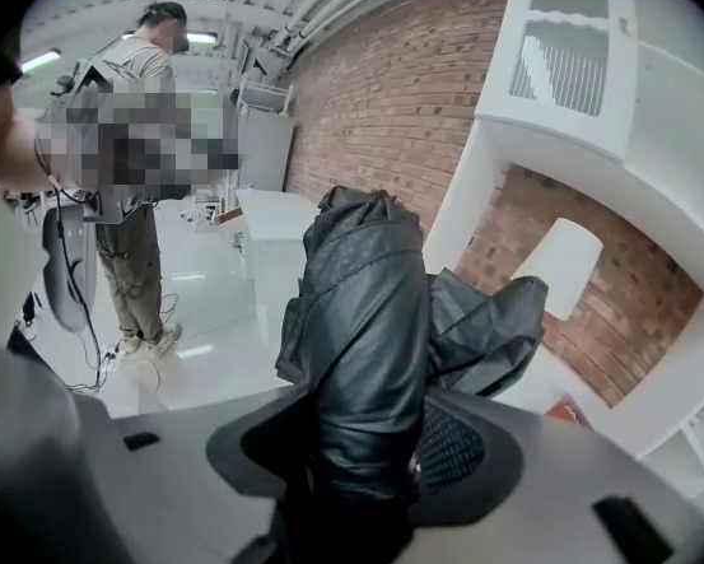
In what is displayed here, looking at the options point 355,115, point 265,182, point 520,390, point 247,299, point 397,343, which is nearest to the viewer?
point 397,343

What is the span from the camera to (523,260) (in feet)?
1.606

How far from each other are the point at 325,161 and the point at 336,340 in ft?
5.435

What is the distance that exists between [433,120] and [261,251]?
3.179 ft

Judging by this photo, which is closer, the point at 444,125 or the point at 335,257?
the point at 335,257

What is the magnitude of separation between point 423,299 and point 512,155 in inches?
24.54

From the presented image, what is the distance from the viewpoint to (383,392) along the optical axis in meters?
0.071

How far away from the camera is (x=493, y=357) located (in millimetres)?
81

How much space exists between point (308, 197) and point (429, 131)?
122.2 cm

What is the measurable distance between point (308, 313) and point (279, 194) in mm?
1933

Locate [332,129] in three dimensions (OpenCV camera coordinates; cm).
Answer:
(-16.2, -117.9, 127.8)

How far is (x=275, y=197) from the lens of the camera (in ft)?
4.923

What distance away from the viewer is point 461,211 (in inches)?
17.47

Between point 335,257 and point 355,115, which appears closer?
point 335,257

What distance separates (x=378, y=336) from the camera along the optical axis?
76 mm

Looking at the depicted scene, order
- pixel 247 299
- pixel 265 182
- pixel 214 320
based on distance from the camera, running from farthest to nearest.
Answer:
pixel 265 182 > pixel 247 299 > pixel 214 320

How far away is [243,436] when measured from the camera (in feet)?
0.145

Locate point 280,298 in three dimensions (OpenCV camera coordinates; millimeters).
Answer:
(-379, 86, 996)

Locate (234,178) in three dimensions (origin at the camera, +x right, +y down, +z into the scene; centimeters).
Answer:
(-126.8, -111.2, 179.5)

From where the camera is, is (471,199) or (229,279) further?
(229,279)

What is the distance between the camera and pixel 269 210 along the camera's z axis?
44.87 inches

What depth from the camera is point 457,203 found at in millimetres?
412

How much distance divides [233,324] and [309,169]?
1435mm
